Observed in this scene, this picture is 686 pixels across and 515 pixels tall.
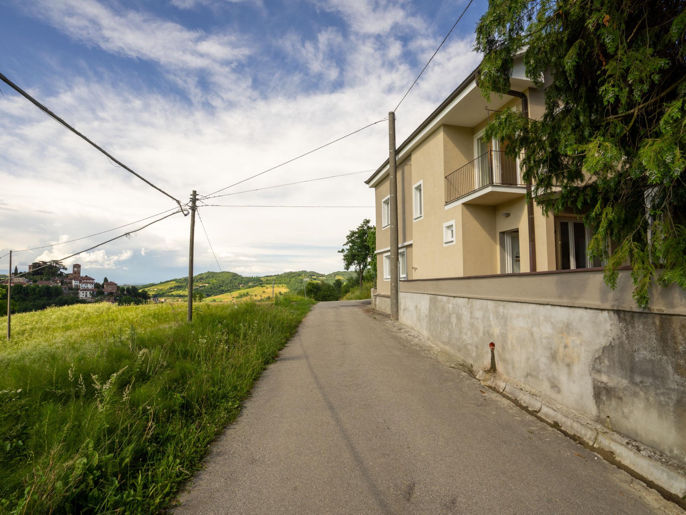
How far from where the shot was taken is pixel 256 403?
16.7 feet

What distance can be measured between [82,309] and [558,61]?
3077cm

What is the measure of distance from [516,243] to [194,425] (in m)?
10.5

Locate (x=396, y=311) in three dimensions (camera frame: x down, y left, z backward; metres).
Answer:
(2.23, -2.19, -13.62)

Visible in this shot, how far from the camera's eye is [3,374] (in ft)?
15.7

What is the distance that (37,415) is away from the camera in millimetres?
3738

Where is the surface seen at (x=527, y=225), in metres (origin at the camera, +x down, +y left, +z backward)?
(-0.94, -5.36, -9.61)

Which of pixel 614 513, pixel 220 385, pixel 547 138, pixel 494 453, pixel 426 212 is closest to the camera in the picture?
pixel 614 513

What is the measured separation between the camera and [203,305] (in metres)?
19.4

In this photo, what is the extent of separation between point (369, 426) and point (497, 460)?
1477mm

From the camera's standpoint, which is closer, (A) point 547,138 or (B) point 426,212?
(A) point 547,138

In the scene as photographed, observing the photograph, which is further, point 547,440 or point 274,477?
point 547,440

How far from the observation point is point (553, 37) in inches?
161

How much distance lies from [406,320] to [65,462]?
1077cm

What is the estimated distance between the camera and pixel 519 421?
4445mm

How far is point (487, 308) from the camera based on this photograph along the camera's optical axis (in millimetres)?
6629

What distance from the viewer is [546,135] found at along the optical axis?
458cm

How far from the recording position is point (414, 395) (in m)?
5.31

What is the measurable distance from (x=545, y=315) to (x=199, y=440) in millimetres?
4973

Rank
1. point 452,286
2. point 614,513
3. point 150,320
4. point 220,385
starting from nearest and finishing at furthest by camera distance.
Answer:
point 614,513 → point 220,385 → point 452,286 → point 150,320

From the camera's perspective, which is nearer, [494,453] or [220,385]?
[494,453]

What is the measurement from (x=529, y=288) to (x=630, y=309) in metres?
1.76

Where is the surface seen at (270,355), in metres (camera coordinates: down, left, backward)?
(2.35, 1.73, -7.91)
